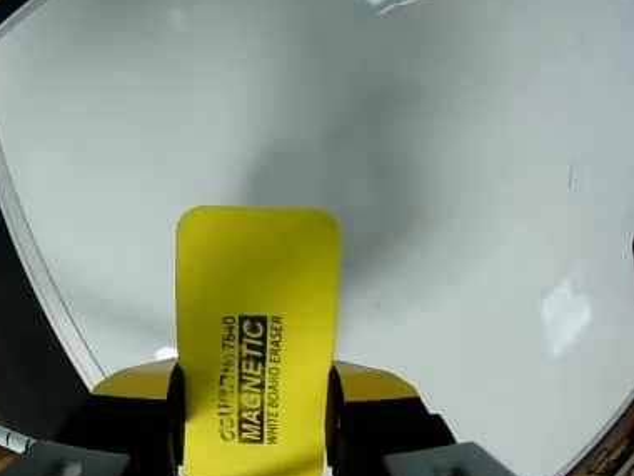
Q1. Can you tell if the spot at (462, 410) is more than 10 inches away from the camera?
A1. no

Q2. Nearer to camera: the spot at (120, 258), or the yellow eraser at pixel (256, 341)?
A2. It's the yellow eraser at pixel (256, 341).

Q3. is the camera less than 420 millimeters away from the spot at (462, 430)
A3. yes

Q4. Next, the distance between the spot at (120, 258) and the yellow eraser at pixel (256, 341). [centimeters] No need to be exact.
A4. Just about 12 centimeters.

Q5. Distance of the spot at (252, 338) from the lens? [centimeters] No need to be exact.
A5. The spot at (252, 338) sits about 9 centimeters away.

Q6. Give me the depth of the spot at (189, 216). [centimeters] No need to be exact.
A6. I'd estimate 9 centimeters.

